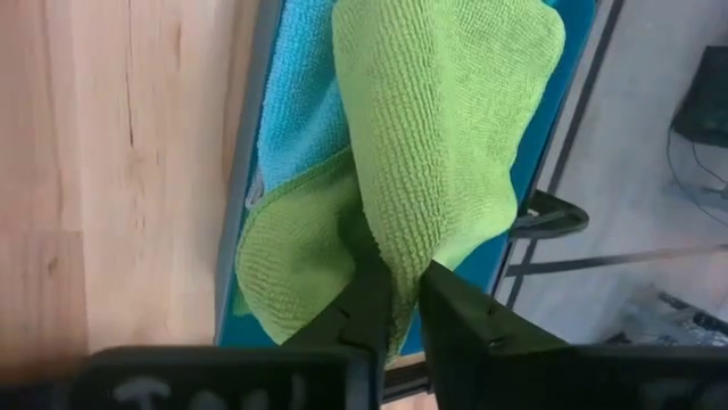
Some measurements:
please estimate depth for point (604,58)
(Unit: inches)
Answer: 65.6 in
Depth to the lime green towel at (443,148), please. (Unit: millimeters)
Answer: 98 mm
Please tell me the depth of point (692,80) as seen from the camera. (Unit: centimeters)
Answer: 206.0 cm
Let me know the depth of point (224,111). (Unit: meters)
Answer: 0.207 m
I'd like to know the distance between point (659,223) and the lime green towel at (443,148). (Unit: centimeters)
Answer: 314.9 cm
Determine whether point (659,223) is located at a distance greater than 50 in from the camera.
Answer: Yes
